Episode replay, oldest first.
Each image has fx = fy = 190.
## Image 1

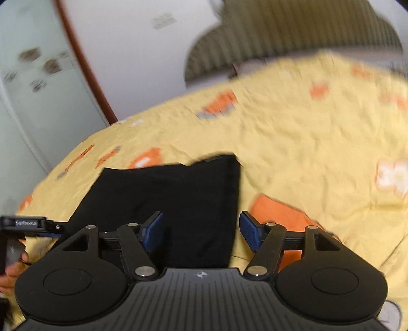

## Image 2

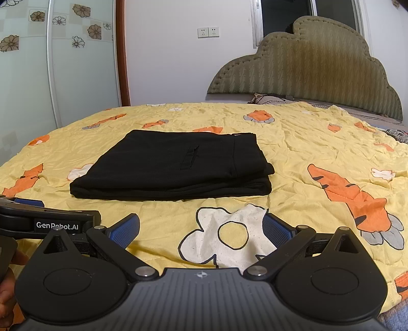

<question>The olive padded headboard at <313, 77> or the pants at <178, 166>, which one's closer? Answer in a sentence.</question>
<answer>Of the pants at <178, 166> and the olive padded headboard at <313, 77>, the camera is closer to the pants.</answer>
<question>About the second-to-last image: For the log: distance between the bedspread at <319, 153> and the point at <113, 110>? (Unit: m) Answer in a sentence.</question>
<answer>The segment joining the bedspread at <319, 153> and the point at <113, 110> has a length of 1.649 m.</answer>
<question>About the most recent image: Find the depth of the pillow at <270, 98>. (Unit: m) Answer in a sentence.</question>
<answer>The picture puts the pillow at <270, 98> at a depth of 1.171 m.</answer>
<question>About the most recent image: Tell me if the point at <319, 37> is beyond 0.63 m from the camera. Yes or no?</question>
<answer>Yes</answer>
